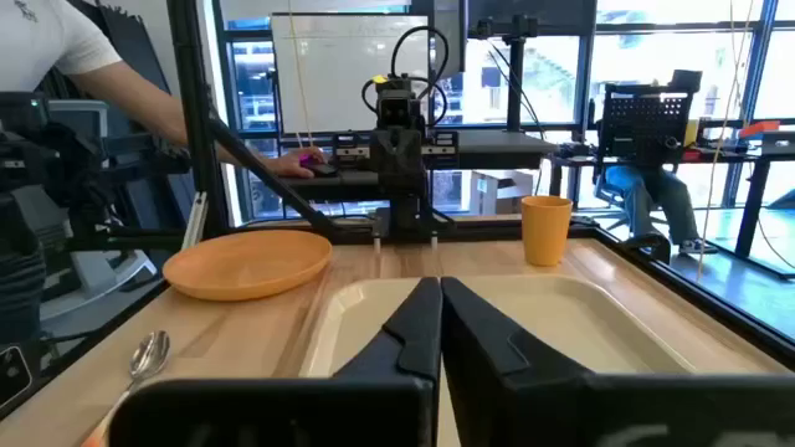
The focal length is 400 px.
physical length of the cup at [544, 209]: 0.119 meters.
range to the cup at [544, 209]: 0.624 meters.
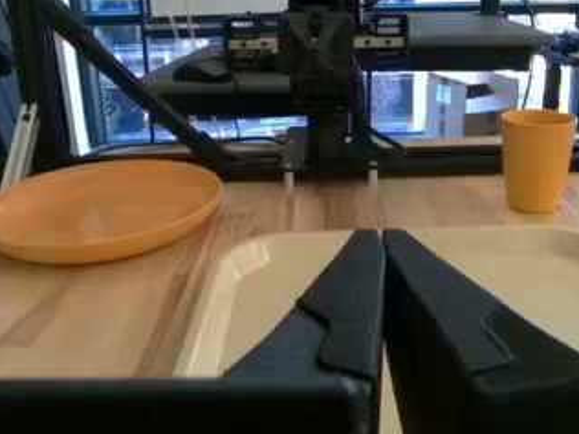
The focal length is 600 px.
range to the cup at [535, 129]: 0.624 meters.
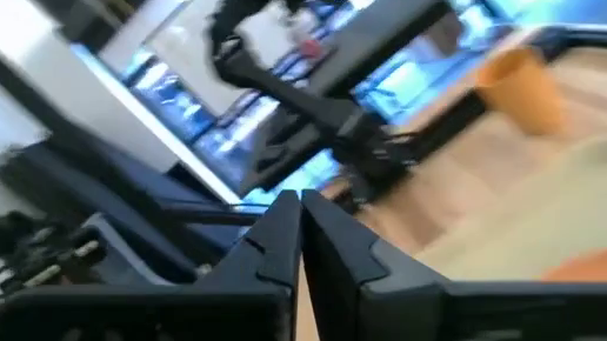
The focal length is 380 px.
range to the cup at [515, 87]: 0.492 meters.
